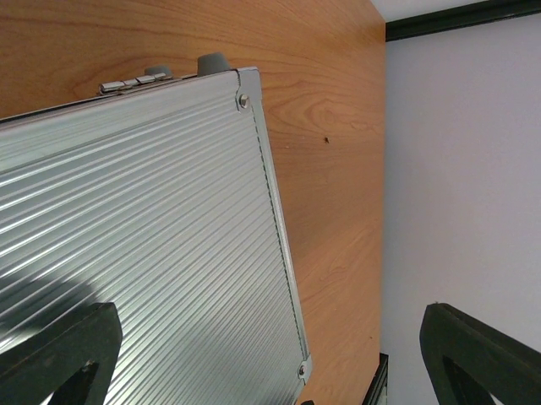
Is it the point at <455, 82> or the ribbed lid at <144, 228> that's farther from the camera?
The point at <455, 82>
Which has more distance from the camera: the point at <429, 145> or the small round rivet at <243, 101>?
The point at <429, 145>
How far are the point at <487, 147> and the small round rivet at <243, 101> from each other?
25.2 inches
At what distance from the camera does the point at <437, 80> appear?
25.5 inches
How far is the point at <277, 149> from me, looking through this camera?
11.4 inches
The point at <62, 312> — depth?
3.6 inches
Say which is more distant from the camera: the point at <487, 147> or the point at <362, 108>.
The point at <487, 147>
Q: distance between the ribbed lid at <144, 228> and the point at <455, 82>?
27.7 inches
